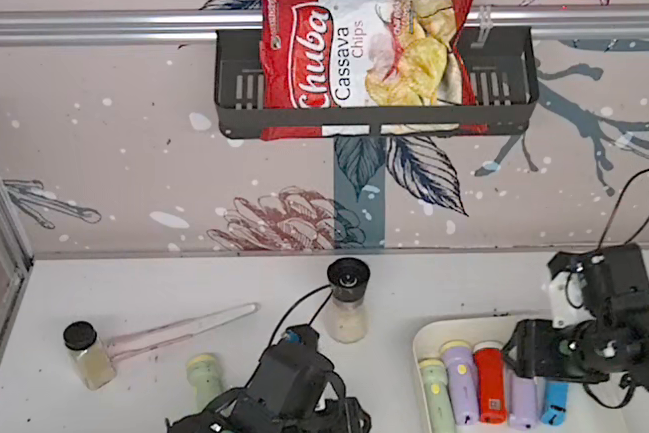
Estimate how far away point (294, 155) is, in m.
1.148
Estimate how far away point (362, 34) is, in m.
0.877
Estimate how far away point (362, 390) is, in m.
1.048
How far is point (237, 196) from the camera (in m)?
1.198
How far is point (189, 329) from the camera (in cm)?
113.0
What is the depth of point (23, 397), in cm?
105.5
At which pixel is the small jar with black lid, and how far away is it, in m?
(98, 370), 1.046 m
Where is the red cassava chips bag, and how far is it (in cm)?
(319, 47), 88.6 cm
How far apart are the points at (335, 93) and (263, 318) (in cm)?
40.3
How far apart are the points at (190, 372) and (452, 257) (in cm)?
51.4
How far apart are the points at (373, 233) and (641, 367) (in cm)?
66.9
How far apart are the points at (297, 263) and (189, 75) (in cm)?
36.8
